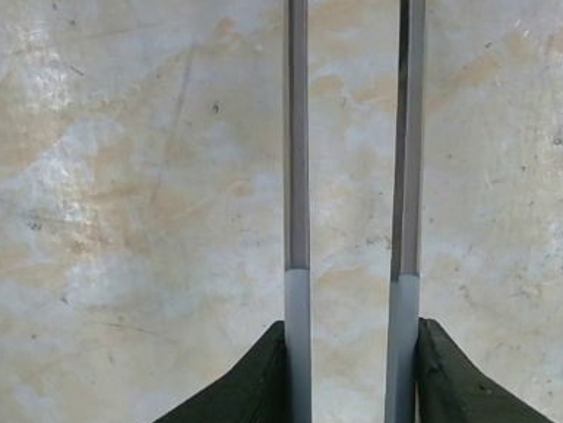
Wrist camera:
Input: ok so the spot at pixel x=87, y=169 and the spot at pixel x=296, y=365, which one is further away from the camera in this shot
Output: The spot at pixel x=87, y=169
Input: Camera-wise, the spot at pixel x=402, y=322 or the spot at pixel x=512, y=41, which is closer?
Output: The spot at pixel x=402, y=322
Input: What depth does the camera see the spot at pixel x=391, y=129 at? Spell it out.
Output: Twenty-one centimetres
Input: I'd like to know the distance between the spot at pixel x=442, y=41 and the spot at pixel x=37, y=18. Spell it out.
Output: Thirteen centimetres
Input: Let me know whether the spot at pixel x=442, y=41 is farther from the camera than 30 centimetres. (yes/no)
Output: No
